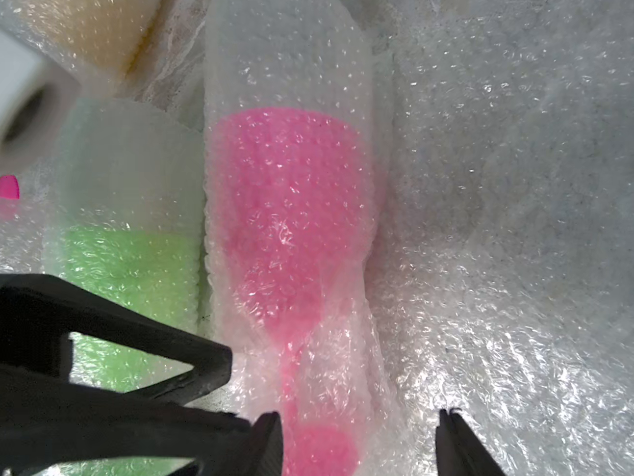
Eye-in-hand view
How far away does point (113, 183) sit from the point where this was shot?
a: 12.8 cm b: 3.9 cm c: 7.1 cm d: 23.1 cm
d
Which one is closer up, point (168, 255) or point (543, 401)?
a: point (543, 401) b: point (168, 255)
a
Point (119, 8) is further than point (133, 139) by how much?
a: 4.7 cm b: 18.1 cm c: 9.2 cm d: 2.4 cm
c
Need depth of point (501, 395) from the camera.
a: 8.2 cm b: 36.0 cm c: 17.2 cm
c
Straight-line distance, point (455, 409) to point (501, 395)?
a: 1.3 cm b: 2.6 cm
b
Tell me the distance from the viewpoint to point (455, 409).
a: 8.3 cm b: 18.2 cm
b
